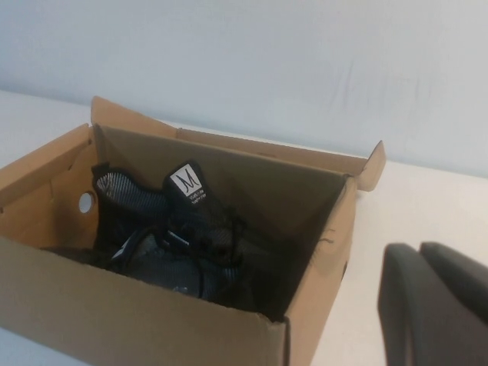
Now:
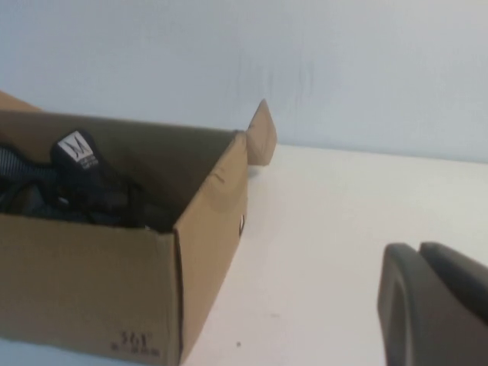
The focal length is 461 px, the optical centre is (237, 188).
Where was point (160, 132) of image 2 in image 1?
[267, 168]
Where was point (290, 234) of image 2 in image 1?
hidden
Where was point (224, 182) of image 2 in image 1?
[333, 242]
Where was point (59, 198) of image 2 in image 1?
[169, 232]
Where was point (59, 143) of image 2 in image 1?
[171, 176]
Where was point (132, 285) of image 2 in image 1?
[238, 358]
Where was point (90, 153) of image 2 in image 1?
[199, 187]
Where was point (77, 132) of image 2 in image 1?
[188, 165]
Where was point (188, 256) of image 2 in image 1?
[296, 336]
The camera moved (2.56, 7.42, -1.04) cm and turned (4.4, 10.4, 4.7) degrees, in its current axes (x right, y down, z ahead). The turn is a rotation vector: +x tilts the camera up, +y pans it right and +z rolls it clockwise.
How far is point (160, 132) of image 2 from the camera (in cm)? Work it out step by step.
Match in image 1: (267, 168)
Lens distortion: small
With the camera's turn undone = (267, 168) rotated by (-4.4, -10.4, -4.7) degrees = (183, 205)
Shift in y = 205 - 132 = 73 px
Pixels from centre = 205 - 188 = 17 px
Depth = (focal length * move down - pixels from centre * move ahead) / shift = (461 * 7.42 - 17 * (-1.04)) / 73 = (3420.62 - (-17.68)) / 73 = 3438.3 / 73 = 47.1 cm
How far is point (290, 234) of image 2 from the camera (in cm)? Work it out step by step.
Match in image 1: hidden, so can't triangulate
Depth ~ 52.4 cm
